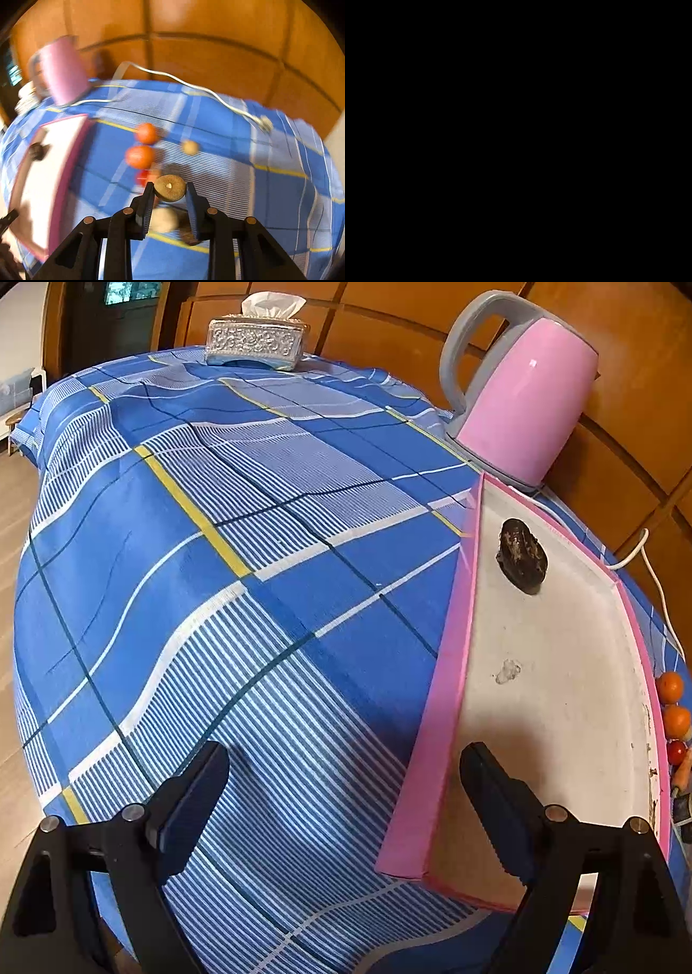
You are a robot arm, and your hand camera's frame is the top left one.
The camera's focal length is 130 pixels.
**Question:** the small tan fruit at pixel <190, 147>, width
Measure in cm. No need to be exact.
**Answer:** 3 cm.

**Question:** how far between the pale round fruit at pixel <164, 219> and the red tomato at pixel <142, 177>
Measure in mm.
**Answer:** 64 mm.

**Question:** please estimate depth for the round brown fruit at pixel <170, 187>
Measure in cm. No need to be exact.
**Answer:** 12 cm.

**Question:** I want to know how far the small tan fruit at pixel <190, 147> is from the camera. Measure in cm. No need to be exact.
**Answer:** 21 cm.

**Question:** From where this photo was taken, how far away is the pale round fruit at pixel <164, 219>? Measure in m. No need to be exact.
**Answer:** 0.14 m.

